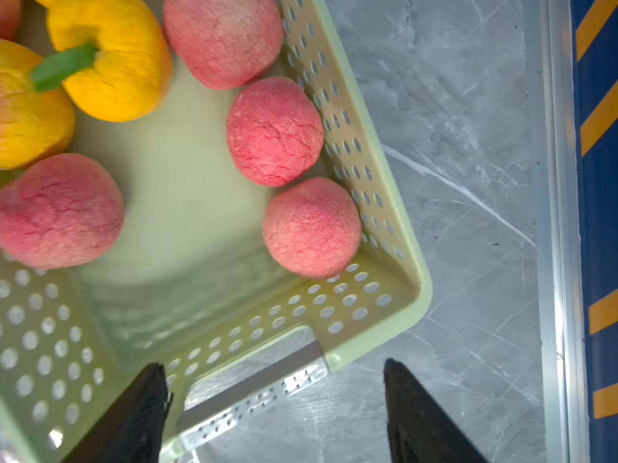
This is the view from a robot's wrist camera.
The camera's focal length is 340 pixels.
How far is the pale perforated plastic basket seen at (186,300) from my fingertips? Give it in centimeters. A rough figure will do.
Close to 16cm.
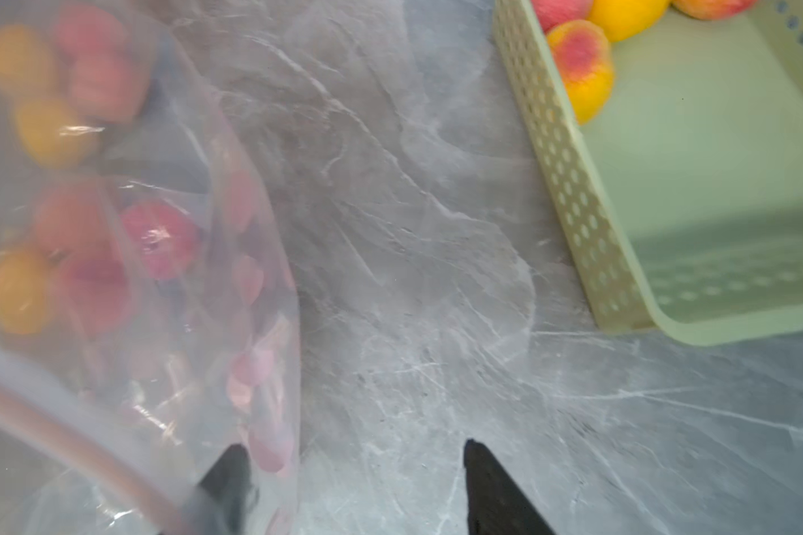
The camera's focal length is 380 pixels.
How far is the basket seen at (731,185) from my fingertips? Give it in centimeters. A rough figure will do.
Close to 33cm.
